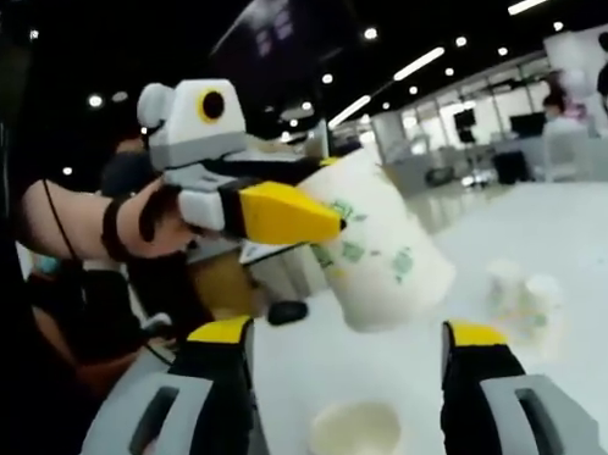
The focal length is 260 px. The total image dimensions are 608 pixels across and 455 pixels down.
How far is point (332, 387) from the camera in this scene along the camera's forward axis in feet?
1.06

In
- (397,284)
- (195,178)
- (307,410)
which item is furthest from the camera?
(307,410)

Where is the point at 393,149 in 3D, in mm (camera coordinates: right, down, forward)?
(2007, -1772, 5422)

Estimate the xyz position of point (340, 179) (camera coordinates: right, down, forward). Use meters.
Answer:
(0.017, -0.023, 0.120)

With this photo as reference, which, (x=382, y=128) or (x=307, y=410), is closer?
(x=307, y=410)

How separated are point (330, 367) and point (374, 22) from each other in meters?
3.89

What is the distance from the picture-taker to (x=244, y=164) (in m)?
0.19

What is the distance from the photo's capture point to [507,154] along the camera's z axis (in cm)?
323.6

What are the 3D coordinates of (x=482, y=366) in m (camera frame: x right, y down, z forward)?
(0.057, 0.049, 0.062)

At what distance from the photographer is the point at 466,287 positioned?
421mm

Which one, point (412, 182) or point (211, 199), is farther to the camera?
point (412, 182)

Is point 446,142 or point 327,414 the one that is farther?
point 446,142

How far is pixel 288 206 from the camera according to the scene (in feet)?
0.39

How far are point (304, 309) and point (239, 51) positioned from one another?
79.8 cm

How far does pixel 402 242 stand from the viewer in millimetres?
117

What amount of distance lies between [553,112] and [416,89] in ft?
13.56

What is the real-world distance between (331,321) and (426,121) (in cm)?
575.7

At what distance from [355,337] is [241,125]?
385mm

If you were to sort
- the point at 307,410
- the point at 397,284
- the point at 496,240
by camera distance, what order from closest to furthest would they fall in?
the point at 397,284 → the point at 307,410 → the point at 496,240

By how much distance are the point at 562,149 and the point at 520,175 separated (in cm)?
241.8

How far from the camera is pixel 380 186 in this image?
123 mm

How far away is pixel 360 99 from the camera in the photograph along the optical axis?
522.7 cm

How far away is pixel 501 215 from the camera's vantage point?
0.67 meters
